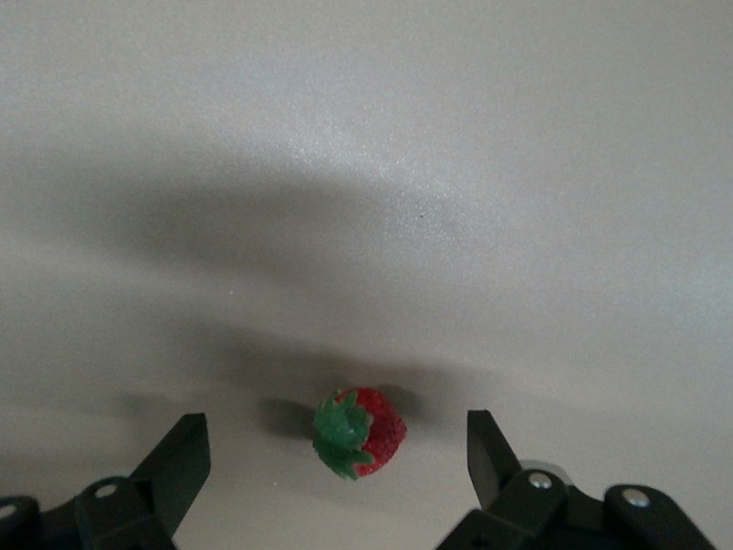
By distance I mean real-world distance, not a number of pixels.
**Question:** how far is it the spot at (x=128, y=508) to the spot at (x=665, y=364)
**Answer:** 20.7 centimeters

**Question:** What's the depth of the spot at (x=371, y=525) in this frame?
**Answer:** 18.3 centimeters

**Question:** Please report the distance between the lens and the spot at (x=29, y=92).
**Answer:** 14.5 centimeters

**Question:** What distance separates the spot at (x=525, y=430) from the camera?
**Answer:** 18.7 centimeters

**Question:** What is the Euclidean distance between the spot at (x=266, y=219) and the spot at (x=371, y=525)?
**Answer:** 13.2 centimeters

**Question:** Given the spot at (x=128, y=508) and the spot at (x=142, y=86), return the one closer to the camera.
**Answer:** the spot at (x=128, y=508)

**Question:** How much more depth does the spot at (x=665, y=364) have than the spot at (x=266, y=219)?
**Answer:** 3.1 centimeters

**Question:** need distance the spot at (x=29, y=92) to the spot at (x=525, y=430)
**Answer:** 22.2 centimeters

